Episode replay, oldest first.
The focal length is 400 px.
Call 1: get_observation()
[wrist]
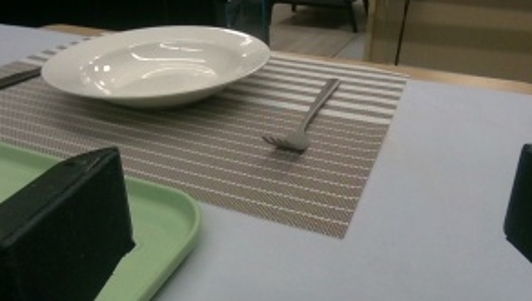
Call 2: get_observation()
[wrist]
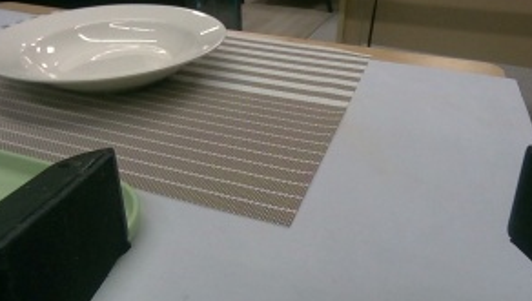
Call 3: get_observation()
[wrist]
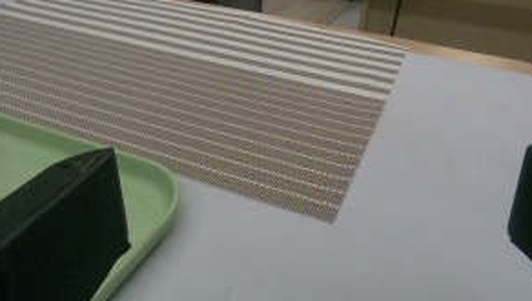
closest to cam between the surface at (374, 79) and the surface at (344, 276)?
That would be the surface at (344, 276).
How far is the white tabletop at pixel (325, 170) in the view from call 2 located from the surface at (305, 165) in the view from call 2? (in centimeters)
My estimate is 1.4 cm.
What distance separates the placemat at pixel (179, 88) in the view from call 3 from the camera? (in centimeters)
It's about 32.7 cm away.
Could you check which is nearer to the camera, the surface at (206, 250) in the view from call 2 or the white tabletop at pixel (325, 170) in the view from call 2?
The surface at (206, 250) in the view from call 2, by the look of it.
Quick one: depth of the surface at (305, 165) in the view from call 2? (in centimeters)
I'd say 26.6 cm.
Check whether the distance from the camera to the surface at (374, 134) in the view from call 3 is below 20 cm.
no
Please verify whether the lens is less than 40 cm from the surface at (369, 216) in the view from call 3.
yes
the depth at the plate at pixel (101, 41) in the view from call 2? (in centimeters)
It's roughly 43.8 cm from the lens.
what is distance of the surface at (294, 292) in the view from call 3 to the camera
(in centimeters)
17.1 cm.
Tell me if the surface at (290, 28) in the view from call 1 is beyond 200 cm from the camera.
yes
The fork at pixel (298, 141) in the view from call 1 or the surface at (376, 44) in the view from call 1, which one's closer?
That's the fork at pixel (298, 141) in the view from call 1.
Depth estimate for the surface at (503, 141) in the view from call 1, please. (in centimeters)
I'd estimate 31.1 cm.
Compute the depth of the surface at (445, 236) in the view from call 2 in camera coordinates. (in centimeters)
I'd estimate 20.7 cm.
